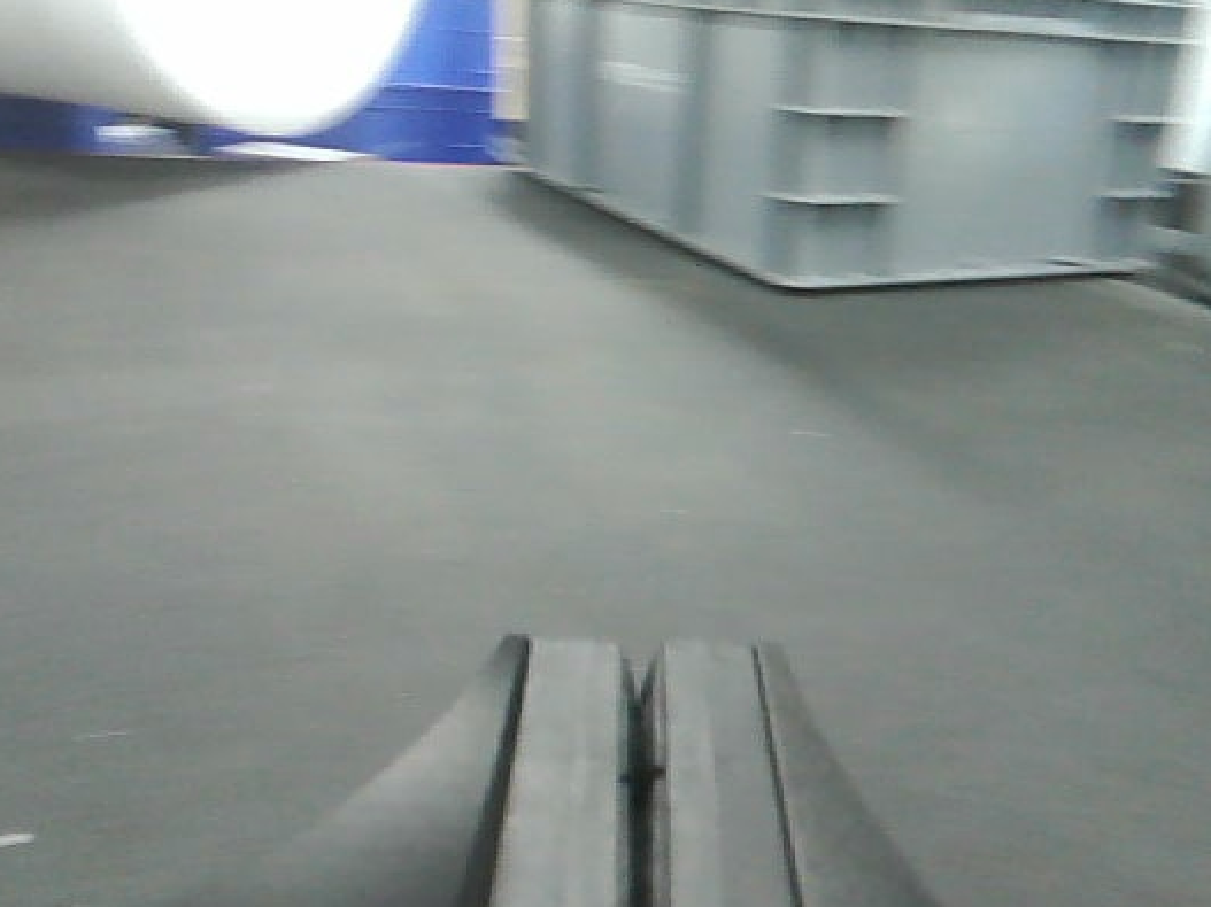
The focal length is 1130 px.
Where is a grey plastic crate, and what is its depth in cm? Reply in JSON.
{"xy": [821, 129], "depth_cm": 83.4}
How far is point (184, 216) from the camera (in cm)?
96.9
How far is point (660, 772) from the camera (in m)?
0.086
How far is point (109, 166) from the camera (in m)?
1.161
